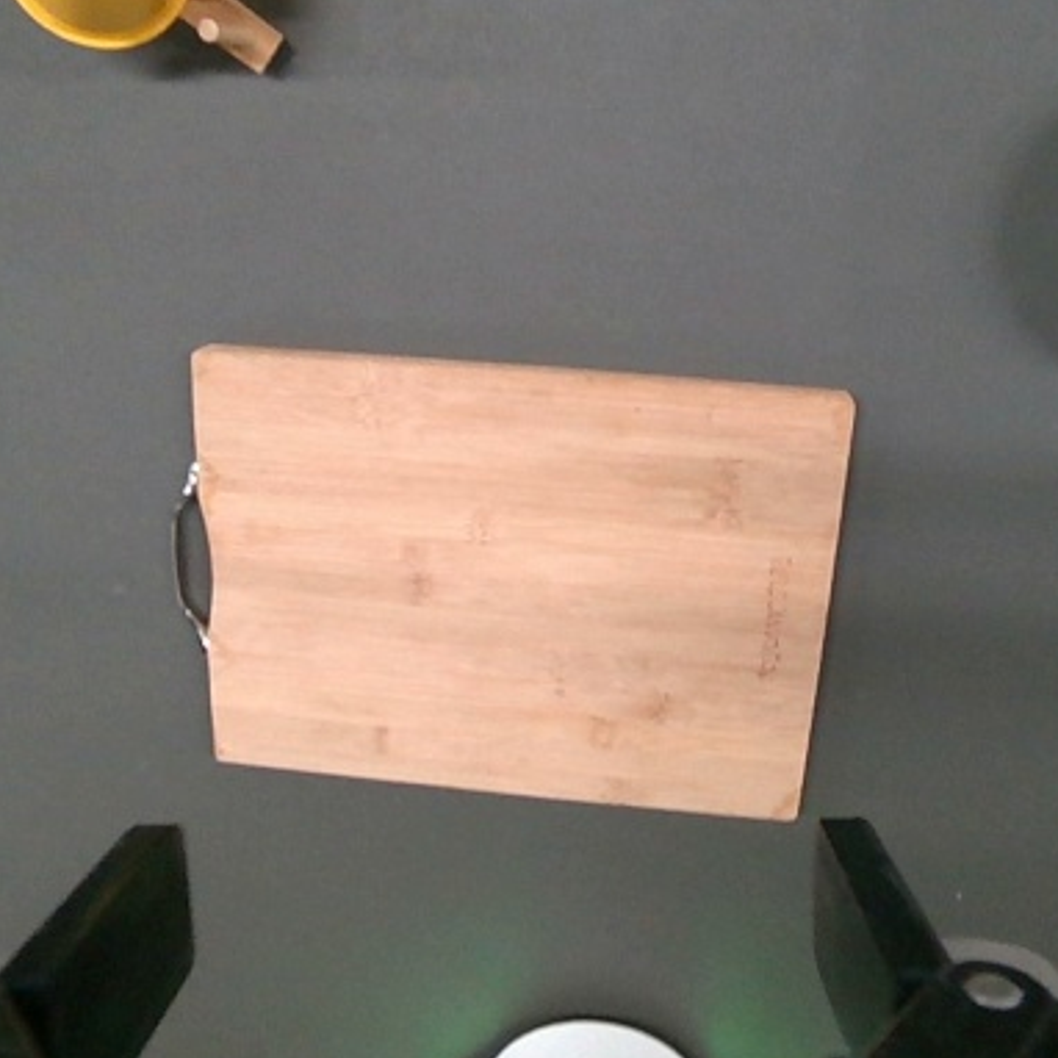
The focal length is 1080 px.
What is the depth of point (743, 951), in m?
0.627
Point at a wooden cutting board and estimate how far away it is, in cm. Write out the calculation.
Location: (538, 583)
Edges: (212, 551), (827, 607)
Span in the image = √((827 - 212)² + (607 - 551)²) = 618 px
Real span ≈ 32.3 cm
Depth = focal length × real span / span in the image = 1080 × 32.3 / 618 = 56.4 cm
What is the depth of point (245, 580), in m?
0.575
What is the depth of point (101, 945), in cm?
12.3
